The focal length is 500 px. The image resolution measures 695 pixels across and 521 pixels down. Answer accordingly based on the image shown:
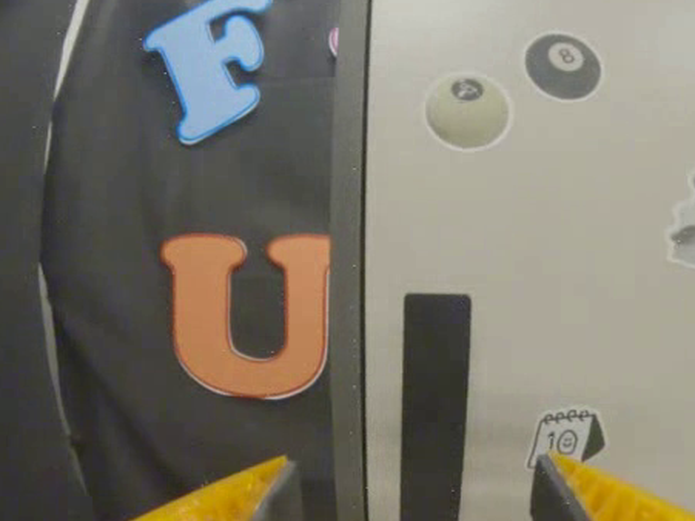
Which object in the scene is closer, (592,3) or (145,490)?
(592,3)

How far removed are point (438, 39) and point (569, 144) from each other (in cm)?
9.4

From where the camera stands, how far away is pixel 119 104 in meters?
0.956

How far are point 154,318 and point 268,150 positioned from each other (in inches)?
16.79

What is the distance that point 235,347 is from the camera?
899mm

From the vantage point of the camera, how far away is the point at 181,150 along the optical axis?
0.932 metres

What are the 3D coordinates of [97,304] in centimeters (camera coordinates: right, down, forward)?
(-52.2, 9.8, 95.8)

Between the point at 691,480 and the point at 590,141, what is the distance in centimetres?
23.2

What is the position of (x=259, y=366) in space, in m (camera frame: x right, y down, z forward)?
(-0.162, 0.216, 0.886)

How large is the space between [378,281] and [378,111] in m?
0.099

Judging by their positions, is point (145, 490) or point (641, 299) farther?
point (145, 490)

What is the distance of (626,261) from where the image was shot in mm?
227

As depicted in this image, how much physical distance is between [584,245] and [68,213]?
1.034m

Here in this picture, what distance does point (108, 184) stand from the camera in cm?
95.5

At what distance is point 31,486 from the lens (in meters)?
0.824

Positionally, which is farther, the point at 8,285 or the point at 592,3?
the point at 8,285

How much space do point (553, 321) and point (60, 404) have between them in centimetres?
108.3

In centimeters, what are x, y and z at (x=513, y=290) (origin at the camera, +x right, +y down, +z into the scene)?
(8.1, 1.7, 23.7)

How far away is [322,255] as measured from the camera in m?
0.862

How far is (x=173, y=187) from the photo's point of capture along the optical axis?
0.934 meters

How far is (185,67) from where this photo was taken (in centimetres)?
92.7
